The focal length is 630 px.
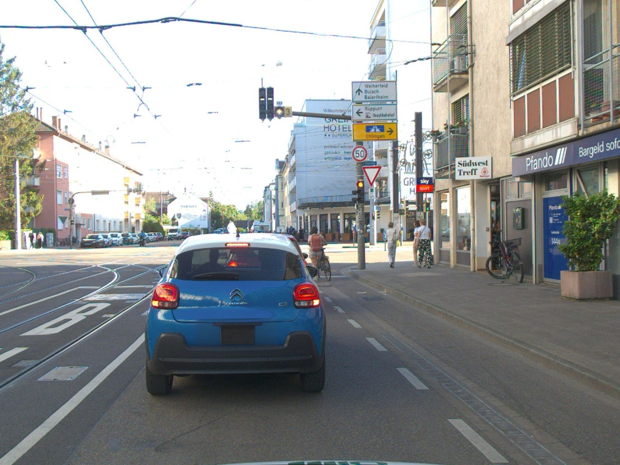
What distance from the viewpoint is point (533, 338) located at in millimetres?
8159

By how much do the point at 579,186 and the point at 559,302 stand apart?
10.1ft

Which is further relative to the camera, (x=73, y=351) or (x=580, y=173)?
(x=580, y=173)

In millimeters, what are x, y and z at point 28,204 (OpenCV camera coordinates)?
(-26733, -2524, 59271)

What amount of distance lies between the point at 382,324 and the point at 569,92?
5824mm

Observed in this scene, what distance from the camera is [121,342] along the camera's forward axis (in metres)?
8.71

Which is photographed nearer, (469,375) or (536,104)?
(469,375)

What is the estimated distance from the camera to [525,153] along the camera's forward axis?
14.4 meters

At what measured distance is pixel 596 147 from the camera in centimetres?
1149

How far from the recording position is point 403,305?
12.8 meters

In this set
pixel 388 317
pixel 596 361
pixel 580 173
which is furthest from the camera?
pixel 580 173

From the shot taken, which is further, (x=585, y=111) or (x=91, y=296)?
(x=91, y=296)

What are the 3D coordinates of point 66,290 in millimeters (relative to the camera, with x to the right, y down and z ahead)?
(-6263, 1430, 16062)

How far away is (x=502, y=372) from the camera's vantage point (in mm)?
6822

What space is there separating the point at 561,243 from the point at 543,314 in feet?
7.97

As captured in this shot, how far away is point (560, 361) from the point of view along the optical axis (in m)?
6.92

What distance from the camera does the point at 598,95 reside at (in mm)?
11178

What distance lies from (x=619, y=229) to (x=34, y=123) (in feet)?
190

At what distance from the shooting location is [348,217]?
70.2m

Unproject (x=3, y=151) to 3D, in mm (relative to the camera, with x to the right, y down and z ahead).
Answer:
(-27567, -6921, 56038)

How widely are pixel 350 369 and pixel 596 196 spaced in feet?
22.3

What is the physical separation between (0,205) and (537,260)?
2223 inches

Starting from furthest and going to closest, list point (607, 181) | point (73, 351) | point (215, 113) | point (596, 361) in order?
point (215, 113) → point (607, 181) → point (73, 351) → point (596, 361)
